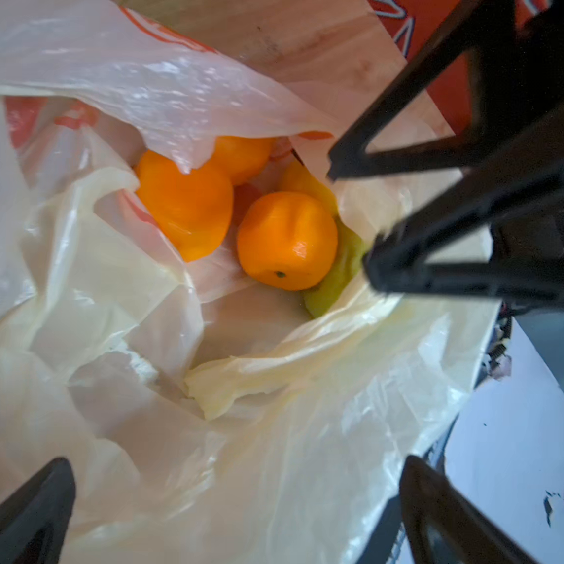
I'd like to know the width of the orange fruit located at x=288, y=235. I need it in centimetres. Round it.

7 centimetres

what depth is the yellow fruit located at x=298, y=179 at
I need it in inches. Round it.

10 inches

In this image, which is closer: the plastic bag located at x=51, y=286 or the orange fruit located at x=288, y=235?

The plastic bag

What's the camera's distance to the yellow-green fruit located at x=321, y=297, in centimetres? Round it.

26 centimetres

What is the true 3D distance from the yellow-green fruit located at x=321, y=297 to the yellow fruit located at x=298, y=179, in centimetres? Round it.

9 centimetres

